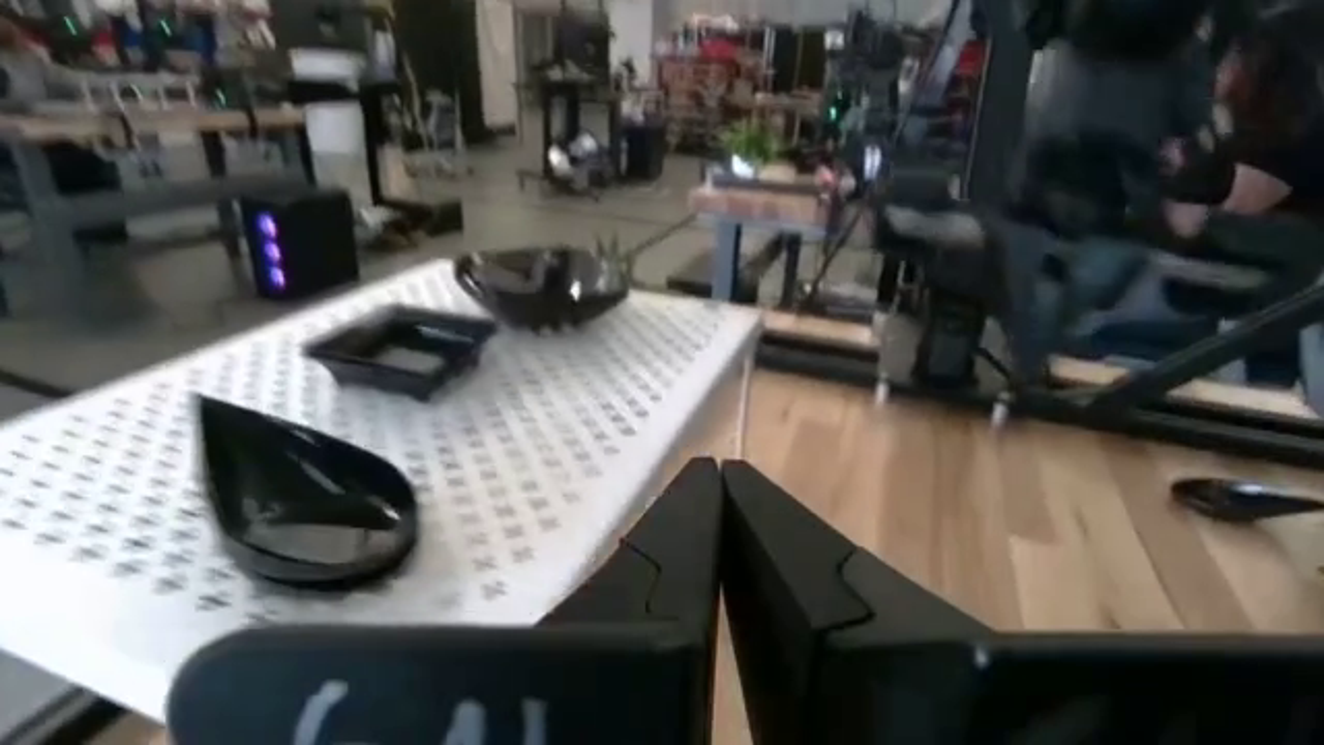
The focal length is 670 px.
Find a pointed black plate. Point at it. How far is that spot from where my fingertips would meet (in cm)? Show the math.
Where the fingertips would meet: pixel (729, 496), depth ≈ 11.0 cm
Pointed black plate: pixel (315, 508), depth ≈ 19.8 cm
Ahead = object depth - fingertip depth = 19.8 - 11.0 = 8.8 cm
Right of the fingertips ≈ -11.5 cm
Down from the fingertips ≈ 1.9 cm
Total distance = √(ahead² + right² + down²) = √(8.8² + (-11.5)² + 1.9²) = 14.6 cm
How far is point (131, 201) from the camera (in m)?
2.90
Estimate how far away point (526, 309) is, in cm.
33.9
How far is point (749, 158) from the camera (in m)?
1.88
